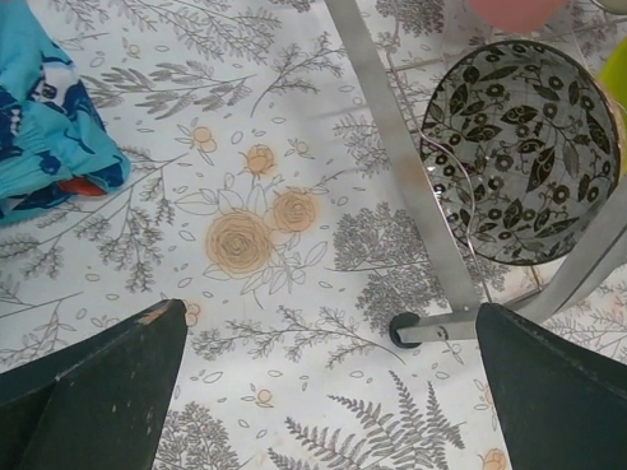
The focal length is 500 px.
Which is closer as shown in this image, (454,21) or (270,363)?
(270,363)

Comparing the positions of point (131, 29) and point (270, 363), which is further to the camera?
point (131, 29)

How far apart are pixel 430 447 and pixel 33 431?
0.918ft

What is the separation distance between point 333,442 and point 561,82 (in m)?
0.241

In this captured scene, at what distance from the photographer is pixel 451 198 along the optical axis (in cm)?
30.6

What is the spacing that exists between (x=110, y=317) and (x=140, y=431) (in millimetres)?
174

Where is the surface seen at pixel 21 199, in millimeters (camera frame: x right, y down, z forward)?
(-156, -19, 272)

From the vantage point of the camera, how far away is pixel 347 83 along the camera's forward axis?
35.1 centimetres

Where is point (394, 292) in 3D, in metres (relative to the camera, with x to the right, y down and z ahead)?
(0.054, 0.038, 0.327)

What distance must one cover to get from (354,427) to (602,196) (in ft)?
0.630

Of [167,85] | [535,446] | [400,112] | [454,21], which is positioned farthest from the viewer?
[454,21]

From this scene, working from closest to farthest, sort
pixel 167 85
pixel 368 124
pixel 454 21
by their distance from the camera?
pixel 167 85 < pixel 368 124 < pixel 454 21

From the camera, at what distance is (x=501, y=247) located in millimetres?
281

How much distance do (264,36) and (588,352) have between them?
0.303 meters

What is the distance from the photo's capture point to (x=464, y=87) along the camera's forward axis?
282mm

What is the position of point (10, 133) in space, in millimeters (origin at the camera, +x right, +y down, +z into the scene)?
(-136, -46, 231)

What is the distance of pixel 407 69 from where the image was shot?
1.202ft

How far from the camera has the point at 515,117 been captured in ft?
0.965

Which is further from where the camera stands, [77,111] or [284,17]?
[284,17]

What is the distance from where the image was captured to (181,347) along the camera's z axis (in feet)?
0.510

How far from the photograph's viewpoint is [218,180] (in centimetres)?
31.3

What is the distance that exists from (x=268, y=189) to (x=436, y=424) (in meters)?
0.186

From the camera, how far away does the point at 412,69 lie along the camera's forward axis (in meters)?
0.368
